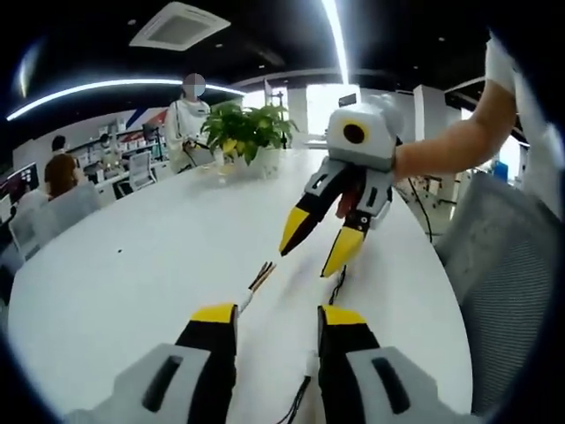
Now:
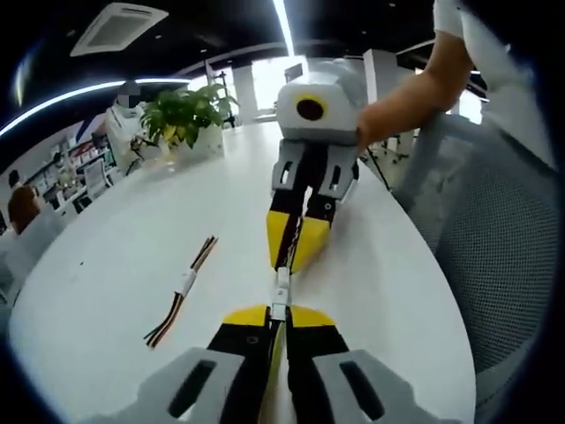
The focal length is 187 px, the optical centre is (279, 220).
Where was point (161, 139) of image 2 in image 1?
[218, 148]
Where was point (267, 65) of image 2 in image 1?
[321, 90]
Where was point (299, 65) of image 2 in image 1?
[353, 95]
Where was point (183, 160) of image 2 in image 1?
[236, 174]
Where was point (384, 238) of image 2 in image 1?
[422, 288]
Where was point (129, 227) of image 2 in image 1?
[177, 229]
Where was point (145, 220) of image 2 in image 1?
[196, 226]
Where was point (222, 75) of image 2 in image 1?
[280, 95]
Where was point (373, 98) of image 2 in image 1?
[421, 137]
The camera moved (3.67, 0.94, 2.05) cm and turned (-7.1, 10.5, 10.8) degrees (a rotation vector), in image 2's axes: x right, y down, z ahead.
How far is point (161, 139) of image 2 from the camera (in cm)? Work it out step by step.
Match in image 1: (218, 148)
Lens distortion: too large to triangulate
Depth: about 59.4 cm
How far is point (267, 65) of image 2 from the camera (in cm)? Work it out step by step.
Match in image 1: (321, 90)
Lens distortion: too large to triangulate
Depth: about 379.7 cm
